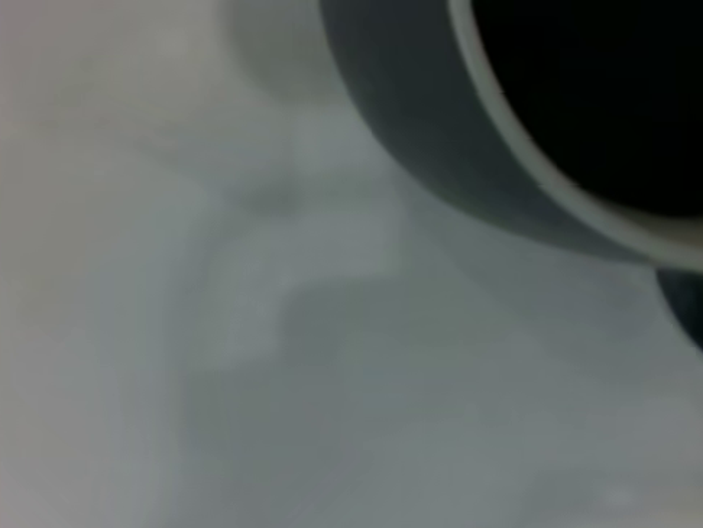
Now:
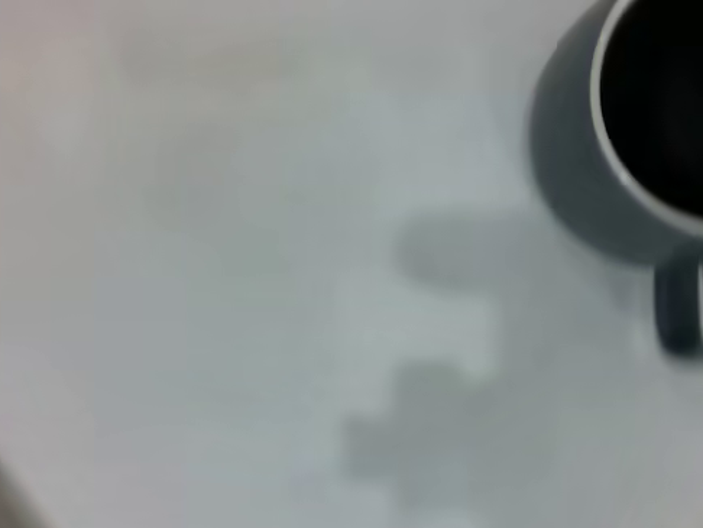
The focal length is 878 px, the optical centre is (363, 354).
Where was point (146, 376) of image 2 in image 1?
out of view
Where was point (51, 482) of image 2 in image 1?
out of view
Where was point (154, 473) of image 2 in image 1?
out of view
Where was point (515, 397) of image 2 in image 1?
out of view
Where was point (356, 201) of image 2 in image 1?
out of view
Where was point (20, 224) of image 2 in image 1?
out of view
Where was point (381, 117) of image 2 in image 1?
out of view
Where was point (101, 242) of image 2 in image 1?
out of view
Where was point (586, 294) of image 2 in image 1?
out of view
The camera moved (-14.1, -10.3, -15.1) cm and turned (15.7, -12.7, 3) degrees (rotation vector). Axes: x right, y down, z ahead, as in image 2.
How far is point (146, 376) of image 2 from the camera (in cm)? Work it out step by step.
In image 1: out of view, so can't triangulate
Depth by eye ≈ 35.7 cm
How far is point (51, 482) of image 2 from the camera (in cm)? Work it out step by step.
In image 1: out of view, so can't triangulate
Depth by eye ≈ 36.2 cm
